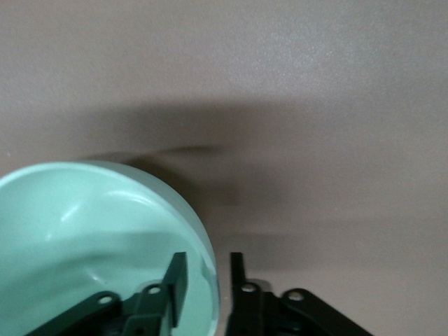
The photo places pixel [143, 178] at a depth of 14.2cm.
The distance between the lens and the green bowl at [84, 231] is 18.2cm.
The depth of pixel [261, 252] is 18.4cm.
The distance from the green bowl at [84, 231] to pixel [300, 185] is 14.6cm.
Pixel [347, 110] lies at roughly 15.5cm from the camera.
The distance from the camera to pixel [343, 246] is 17.8cm.
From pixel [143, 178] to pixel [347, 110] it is 12.1cm.
